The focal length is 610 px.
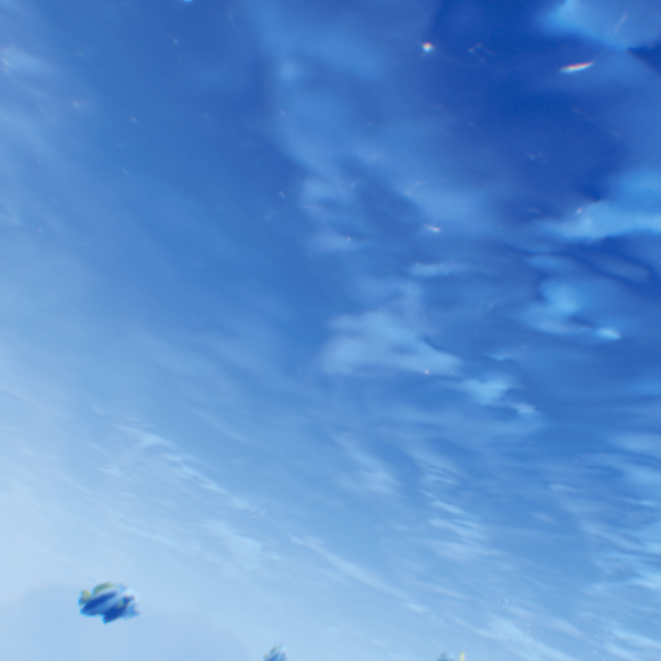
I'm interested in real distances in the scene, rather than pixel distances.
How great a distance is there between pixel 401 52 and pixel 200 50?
9.68 ft

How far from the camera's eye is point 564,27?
701cm

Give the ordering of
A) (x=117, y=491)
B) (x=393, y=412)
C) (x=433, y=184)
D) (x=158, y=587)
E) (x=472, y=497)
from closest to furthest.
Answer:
(x=433, y=184) < (x=393, y=412) < (x=472, y=497) < (x=117, y=491) < (x=158, y=587)

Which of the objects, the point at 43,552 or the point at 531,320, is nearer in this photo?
the point at 531,320

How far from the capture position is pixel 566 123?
773cm

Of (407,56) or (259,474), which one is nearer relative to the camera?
(407,56)

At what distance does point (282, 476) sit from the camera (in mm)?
21034

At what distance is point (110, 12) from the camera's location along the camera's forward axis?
961 cm

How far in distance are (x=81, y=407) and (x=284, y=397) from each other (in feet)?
34.5

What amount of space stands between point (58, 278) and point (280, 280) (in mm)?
6711

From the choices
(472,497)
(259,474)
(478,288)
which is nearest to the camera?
(478,288)

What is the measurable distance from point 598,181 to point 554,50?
5.67 feet

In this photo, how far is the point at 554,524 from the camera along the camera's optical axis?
1577 centimetres

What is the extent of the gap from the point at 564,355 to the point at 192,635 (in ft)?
110

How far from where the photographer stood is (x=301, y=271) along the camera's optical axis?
475 inches

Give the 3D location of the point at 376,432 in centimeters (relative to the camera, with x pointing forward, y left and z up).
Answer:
(1580, -123, -271)

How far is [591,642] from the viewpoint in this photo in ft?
73.9

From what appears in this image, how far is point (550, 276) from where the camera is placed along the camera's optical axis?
9.54 m

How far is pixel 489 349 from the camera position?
1146cm

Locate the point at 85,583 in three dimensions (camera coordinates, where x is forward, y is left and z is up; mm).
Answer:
(38826, 15435, -16181)

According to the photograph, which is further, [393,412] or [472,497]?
[472,497]

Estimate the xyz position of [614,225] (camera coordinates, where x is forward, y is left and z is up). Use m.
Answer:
(8.40, -3.93, 1.42)

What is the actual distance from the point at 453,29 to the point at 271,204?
4422 millimetres
